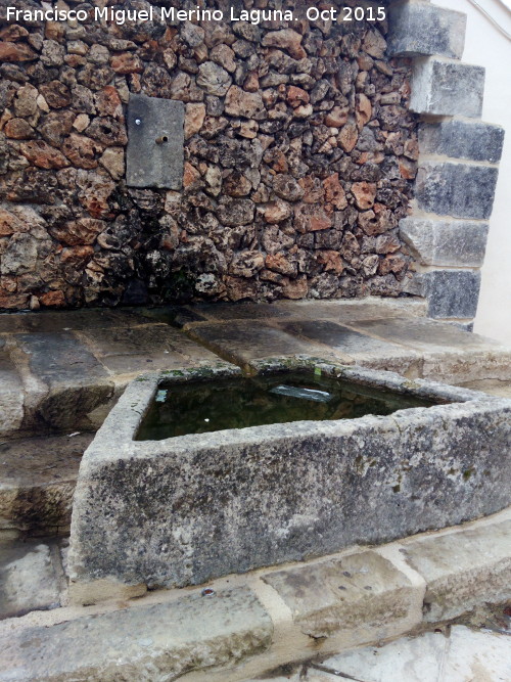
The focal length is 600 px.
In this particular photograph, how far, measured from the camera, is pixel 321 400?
6.72 ft

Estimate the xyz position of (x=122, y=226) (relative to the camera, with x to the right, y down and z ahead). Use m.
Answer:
(-0.72, -0.62, 3.26)

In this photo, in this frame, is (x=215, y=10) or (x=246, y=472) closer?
(x=246, y=472)

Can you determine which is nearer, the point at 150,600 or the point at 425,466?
the point at 150,600

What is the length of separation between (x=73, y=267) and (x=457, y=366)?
2.03 metres

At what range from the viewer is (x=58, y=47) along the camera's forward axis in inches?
116

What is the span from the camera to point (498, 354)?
300cm

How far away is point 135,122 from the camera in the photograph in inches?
125

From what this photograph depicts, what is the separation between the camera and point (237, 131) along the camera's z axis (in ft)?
11.3

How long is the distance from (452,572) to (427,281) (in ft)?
8.68

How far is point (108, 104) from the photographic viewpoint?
10.1 feet

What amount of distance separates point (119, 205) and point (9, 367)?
1311 millimetres

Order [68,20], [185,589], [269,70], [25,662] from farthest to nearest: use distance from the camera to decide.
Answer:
[269,70] > [68,20] > [185,589] > [25,662]

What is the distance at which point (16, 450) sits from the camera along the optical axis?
1967mm

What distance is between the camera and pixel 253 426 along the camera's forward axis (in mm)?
1643

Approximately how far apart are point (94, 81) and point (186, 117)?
0.51 metres

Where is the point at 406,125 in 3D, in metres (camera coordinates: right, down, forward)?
(0.99, -1.41, 3.94)

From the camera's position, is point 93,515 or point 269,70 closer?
point 93,515

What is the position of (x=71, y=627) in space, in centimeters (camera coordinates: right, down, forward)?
(-42, 66, 138)

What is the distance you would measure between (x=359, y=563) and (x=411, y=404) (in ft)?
1.93

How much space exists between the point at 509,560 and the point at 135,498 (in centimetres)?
111

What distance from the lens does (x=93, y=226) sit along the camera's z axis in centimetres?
320

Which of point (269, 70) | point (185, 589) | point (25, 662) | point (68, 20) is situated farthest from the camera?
point (269, 70)
